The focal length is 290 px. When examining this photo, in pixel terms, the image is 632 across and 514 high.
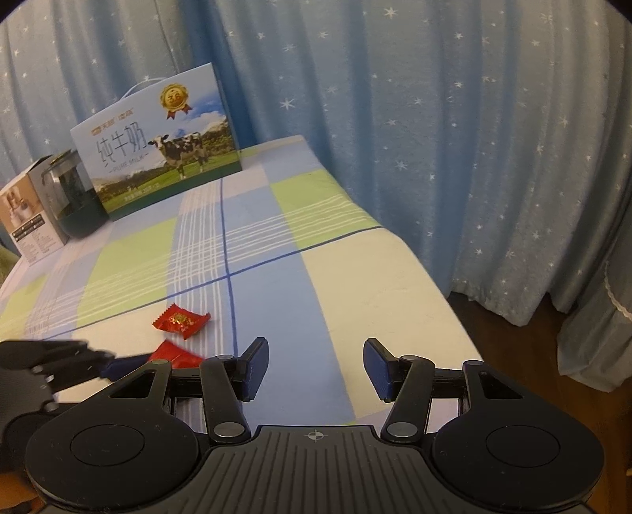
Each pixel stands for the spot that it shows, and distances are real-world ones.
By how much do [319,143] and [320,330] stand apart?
0.54 m

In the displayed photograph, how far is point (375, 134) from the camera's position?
2.045ft

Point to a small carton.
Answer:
(32, 222)

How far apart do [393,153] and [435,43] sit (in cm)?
29.2

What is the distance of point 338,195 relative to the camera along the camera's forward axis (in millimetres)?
362

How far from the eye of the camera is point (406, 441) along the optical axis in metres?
0.05

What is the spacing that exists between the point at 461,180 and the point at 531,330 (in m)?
0.71

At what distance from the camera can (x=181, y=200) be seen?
17.56 inches

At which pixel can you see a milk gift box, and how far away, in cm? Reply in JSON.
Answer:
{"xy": [158, 146], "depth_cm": 40.9}

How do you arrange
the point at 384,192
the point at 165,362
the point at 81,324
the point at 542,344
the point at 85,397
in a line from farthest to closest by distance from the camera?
the point at 542,344
the point at 384,192
the point at 81,324
the point at 85,397
the point at 165,362

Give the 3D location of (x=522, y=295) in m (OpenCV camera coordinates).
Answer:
(0.759, 0.082, 0.888)

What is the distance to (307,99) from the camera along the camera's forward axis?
1.872ft

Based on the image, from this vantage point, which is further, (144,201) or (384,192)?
(384,192)

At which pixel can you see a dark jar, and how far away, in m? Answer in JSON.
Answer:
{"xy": [75, 198], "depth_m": 0.419}

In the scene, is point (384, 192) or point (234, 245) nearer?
point (234, 245)

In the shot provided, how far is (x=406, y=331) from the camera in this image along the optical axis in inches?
8.37

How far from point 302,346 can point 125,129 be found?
445 millimetres

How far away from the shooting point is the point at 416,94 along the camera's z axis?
0.53 meters

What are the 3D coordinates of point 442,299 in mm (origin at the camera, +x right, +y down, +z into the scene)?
(105, 21, 227)

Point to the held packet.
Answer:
[176, 356]

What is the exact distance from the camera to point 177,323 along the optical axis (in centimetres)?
23.3
